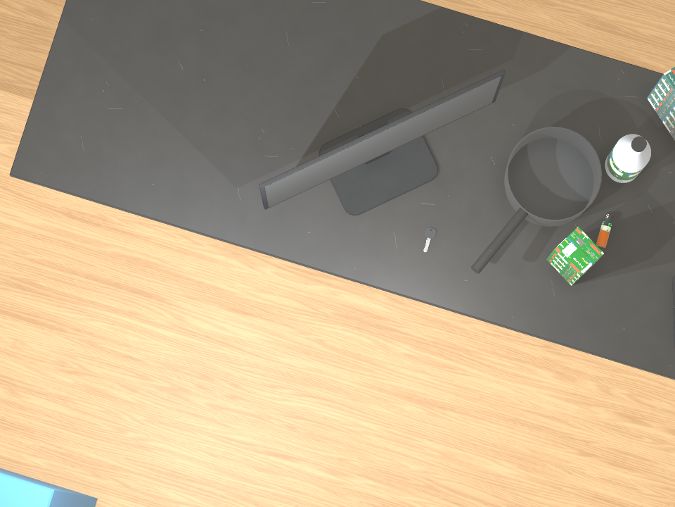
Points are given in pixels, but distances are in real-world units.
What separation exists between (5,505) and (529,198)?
1282mm

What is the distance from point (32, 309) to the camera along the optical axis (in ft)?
20.26

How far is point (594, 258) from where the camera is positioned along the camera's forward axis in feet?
17.23

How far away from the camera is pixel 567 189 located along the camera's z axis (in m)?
5.46

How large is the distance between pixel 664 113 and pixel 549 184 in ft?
0.94

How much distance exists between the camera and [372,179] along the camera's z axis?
5460 millimetres

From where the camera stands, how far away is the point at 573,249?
5.25 metres

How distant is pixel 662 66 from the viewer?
6.24 meters

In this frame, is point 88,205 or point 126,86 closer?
point 126,86

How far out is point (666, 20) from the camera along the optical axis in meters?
6.26

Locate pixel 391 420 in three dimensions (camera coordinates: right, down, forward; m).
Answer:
(0.131, 0.402, 6.146)

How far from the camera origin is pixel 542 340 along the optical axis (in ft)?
20.24

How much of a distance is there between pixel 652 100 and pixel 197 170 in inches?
38.72

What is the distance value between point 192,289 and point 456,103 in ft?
4.16

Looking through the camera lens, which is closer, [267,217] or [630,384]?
[267,217]

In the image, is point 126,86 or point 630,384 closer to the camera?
point 126,86

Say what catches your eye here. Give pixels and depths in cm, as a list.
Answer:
- box (574, 255): 525.4 cm
- battery (605, 230): 543.7 cm

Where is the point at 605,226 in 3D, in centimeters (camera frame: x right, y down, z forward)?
(56.9, -5.8, 543.8)
